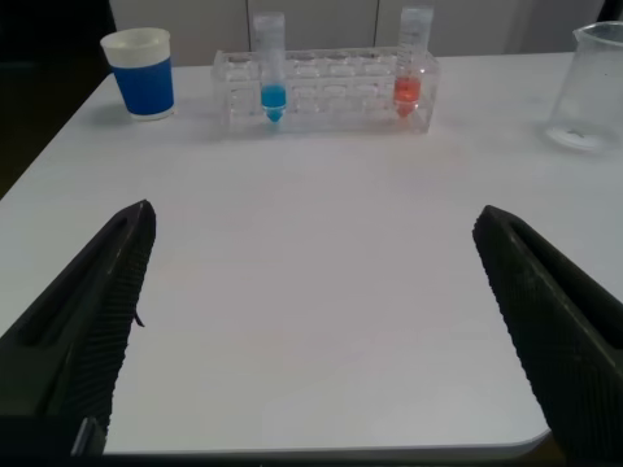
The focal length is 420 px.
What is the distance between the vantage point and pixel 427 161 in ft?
1.426

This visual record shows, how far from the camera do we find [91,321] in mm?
71

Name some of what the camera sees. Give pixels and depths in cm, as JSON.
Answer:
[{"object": "blue tube", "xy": [271, 78], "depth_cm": 43.7}]

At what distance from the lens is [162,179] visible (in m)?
0.406

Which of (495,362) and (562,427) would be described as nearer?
(562,427)

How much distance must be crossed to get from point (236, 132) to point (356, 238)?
213 millimetres

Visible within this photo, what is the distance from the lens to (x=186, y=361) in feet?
0.837

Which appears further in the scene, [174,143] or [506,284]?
[174,143]

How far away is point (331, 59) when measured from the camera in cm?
46.9

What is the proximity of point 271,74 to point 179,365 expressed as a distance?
311 millimetres

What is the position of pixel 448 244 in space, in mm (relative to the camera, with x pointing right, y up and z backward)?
(107, -9, -342)

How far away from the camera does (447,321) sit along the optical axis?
28.4 cm

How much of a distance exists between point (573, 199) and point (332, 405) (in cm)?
29.6

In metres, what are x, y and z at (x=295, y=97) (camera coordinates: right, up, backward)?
(-0.018, 0.146, -0.452)

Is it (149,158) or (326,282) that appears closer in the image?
(326,282)

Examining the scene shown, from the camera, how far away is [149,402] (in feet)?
0.768

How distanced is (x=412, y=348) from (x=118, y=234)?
0.716 ft

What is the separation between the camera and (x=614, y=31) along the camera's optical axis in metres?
0.433
